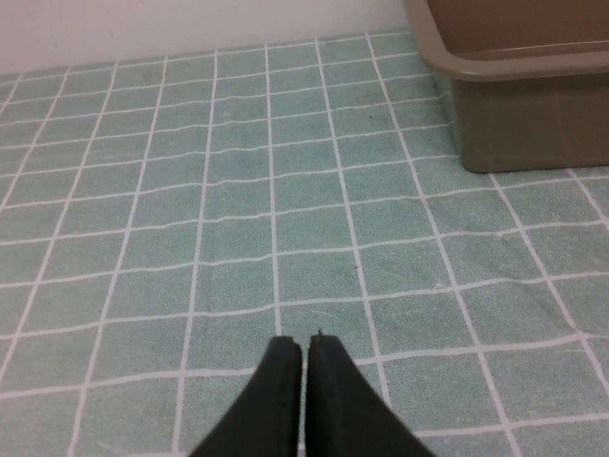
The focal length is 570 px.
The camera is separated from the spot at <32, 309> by 31 cm.
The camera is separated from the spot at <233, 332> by 29 cm.
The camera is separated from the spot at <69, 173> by 41 cm.
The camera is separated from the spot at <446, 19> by 48 cm.
